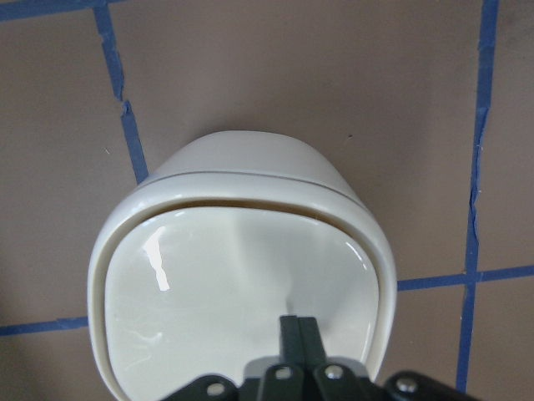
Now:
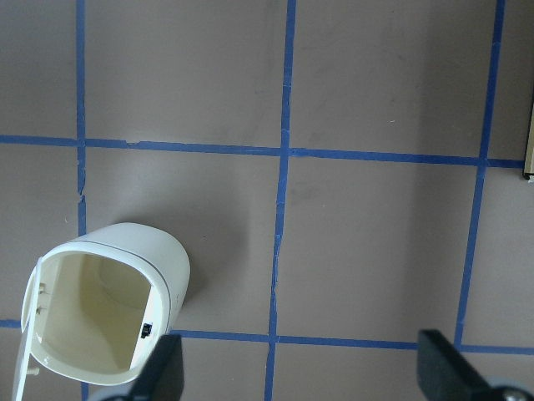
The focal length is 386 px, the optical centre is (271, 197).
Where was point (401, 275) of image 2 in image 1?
out of view
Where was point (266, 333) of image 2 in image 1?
[461, 271]
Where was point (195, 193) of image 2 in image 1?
[327, 57]
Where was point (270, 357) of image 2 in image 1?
[468, 303]
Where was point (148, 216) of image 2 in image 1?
[248, 117]
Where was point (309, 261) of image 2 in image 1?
out of view
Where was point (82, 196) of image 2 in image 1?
[124, 103]
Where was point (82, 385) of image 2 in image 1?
hidden
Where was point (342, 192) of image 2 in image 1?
out of view
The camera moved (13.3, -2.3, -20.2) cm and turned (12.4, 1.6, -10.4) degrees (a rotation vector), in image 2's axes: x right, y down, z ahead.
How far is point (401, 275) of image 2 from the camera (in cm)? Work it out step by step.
In image 1: out of view, so can't triangulate
Depth by eye: about 48.0 cm
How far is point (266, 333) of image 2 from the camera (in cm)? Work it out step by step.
In image 1: (461, 271)
Lens distortion: small
Without the rotation = (461, 271) rotated by (-12.4, -1.6, 10.4) degrees = (437, 396)
Shift in x = 437 - 266 = 171 px
Pixels from centre = 437 - 271 = 166 px
Depth = (focal length * move right - pixels from centre * move ahead) / shift = (386 * 13.3 - 166 * (-20.2)) / 171 = (5133.8 - (-3353.2)) / 171 = 8487 / 171 = 49.6 cm
